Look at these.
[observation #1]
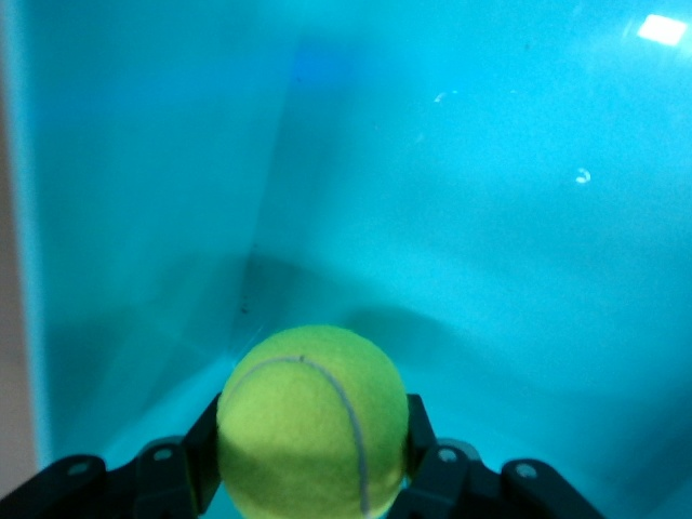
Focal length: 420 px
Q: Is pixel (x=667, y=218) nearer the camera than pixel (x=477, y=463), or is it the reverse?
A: Going with pixel (x=477, y=463).
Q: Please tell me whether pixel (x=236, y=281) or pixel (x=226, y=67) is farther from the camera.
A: pixel (x=236, y=281)
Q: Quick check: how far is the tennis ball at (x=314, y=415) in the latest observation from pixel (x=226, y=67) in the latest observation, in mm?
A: ~99 millimeters
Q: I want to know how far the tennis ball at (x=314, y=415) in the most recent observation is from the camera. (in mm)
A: 109 millimeters or so.
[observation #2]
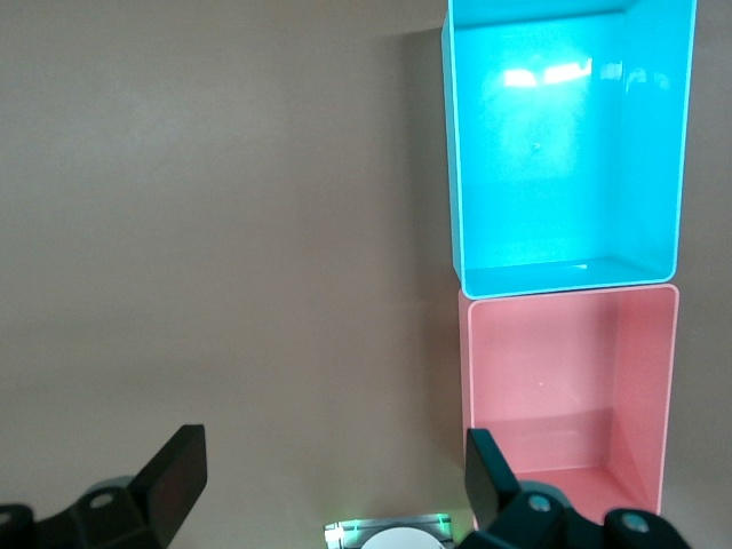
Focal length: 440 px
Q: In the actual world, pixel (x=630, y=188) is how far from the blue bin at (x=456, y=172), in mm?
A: Approximately 237 millimeters.
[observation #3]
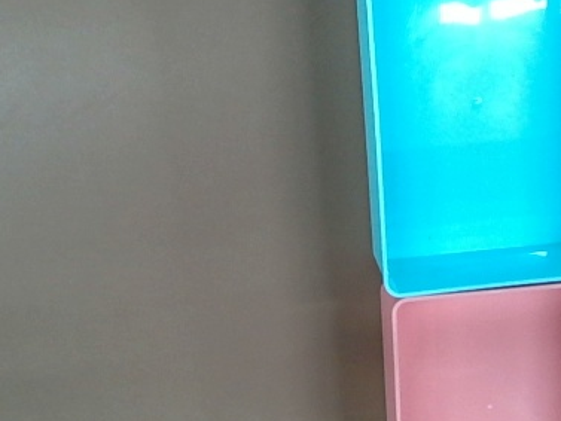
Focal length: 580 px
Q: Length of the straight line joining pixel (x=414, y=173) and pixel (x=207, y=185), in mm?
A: My estimate is 209 millimeters.
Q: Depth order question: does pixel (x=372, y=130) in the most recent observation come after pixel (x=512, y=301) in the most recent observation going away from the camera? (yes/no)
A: No.
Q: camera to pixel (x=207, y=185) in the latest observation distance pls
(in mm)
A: Close to 583 millimeters.
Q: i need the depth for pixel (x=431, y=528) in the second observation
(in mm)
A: The camera is 686 millimeters from pixel (x=431, y=528) in the second observation.
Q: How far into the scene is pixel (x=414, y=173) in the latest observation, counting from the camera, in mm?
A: Maybe 589 millimeters.
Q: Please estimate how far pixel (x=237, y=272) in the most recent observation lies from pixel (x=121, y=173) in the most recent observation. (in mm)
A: Estimated: 155 millimeters.
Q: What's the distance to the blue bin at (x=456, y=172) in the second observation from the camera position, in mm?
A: It's roughly 479 millimeters from the lens.
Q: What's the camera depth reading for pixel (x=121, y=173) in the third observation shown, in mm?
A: I'd estimate 579 millimeters.
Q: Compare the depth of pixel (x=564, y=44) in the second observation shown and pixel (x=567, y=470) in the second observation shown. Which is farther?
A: It's pixel (x=567, y=470) in the second observation shown.
